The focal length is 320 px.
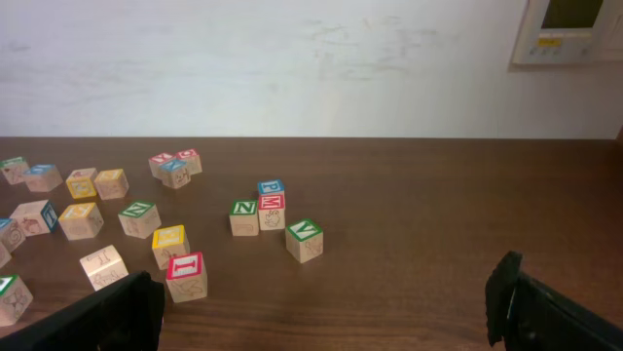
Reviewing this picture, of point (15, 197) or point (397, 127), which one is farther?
point (397, 127)

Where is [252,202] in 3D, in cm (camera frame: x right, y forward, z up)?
(-6.7, 38.0, -3.3)

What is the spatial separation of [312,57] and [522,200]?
0.401 meters

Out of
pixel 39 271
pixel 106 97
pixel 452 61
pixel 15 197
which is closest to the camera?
pixel 39 271

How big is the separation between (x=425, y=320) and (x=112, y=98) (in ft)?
2.116

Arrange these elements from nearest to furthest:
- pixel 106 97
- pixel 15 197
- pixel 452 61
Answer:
pixel 15 197 < pixel 452 61 < pixel 106 97

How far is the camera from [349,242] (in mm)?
366

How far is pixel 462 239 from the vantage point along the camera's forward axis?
1.209ft

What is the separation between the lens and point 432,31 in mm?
540

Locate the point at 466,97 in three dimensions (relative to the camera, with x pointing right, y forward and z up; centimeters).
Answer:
(30.0, 59.6, 14.5)

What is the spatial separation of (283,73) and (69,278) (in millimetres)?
435

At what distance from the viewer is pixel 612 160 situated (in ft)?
1.781

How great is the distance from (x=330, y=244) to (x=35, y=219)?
1.142 ft

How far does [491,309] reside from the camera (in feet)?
0.298

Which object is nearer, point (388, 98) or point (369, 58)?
point (369, 58)

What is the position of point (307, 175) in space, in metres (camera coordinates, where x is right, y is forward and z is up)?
(-0.003, 0.502, -0.001)

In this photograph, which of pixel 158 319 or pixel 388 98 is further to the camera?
pixel 388 98

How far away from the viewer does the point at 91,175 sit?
445 millimetres

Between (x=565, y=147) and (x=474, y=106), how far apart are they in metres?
0.185

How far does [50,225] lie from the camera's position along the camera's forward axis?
1.253 feet

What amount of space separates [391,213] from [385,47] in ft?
1.010

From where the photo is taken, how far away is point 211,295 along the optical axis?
301 mm

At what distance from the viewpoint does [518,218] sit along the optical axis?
0.402 metres
